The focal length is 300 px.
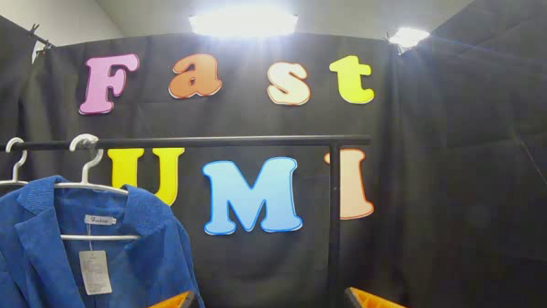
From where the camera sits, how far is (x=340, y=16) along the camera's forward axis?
2.93m

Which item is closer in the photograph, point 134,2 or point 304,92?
point 304,92

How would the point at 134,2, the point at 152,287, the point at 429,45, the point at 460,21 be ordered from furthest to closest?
1. the point at 134,2
2. the point at 429,45
3. the point at 460,21
4. the point at 152,287

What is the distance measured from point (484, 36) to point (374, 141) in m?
0.65

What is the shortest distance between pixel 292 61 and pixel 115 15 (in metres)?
2.66

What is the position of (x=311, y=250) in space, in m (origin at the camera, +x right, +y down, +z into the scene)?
(0.137, 0.396, 1.012)

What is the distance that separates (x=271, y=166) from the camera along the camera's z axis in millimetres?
1090

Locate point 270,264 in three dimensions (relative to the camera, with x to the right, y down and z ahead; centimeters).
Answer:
(-1.0, 44.7, 98.8)

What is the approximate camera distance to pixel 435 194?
91.7 cm

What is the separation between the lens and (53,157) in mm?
1030

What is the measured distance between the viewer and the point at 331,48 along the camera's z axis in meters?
1.28

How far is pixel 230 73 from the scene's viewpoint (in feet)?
3.94

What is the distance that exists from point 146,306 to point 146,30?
11.806 feet

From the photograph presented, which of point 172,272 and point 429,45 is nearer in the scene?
point 172,272

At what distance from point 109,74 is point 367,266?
56.51 inches

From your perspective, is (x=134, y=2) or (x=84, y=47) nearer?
(x=84, y=47)

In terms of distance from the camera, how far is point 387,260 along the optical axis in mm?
1021

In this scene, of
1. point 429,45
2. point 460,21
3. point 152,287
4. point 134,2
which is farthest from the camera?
point 134,2

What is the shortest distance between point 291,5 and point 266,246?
2.80m

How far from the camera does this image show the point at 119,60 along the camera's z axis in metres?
1.17

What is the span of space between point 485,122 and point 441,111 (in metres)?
0.22

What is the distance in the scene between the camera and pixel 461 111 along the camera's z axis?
852mm

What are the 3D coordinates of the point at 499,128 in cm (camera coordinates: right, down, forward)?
(67.3, -9.2, 68.8)
